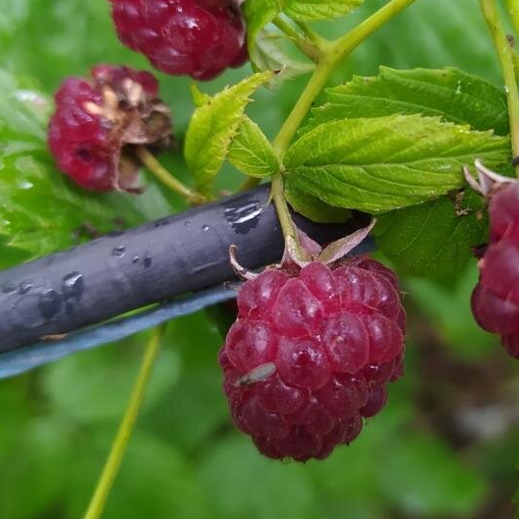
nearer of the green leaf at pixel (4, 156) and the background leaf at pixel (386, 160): background leaf
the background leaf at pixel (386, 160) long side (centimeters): 2.0
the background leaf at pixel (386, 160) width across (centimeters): 0.8
